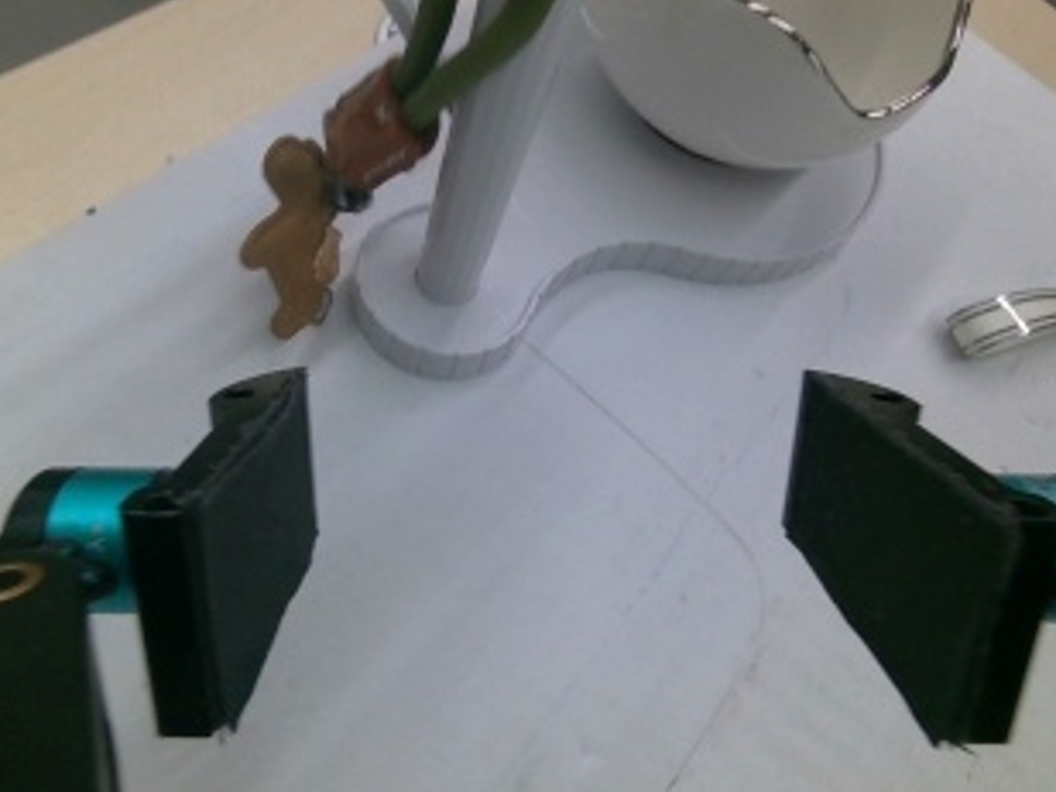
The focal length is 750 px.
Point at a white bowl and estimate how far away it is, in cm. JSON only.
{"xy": [776, 66], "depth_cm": 21.1}
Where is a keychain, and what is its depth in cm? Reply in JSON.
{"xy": [1023, 317], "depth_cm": 27.4}
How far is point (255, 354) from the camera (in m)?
0.23
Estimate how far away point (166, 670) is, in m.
0.07
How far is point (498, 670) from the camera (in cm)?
20.1
